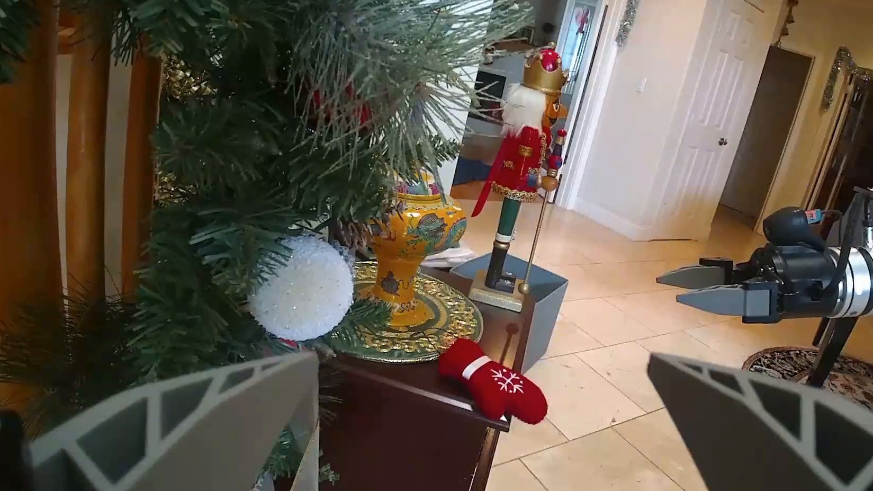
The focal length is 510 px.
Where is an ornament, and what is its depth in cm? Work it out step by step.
Pixel: (302, 301)
Endpoints: (277, 337), (333, 246)
Span in the image = √((333 - 277)² + (337 - 246)²) = 107 px
Actual span ≈ 6.8 cm
Depth = focal length × actual span / span in the image = 510 × 6.8 / 107 = 32.4 cm
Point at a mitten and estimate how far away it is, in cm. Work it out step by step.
Pixel: (500, 392)
Endpoints: (442, 353), (541, 419)
Span in the image = √((541 - 442)² + (419 - 353)²) = 119 px
Actual span ≈ 12.6 cm
Depth = focal length × actual span / span in the image = 510 × 12.6 / 119 = 54.0 cm
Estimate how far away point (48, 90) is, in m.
0.243
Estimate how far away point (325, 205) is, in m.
0.278
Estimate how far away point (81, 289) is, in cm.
28.3
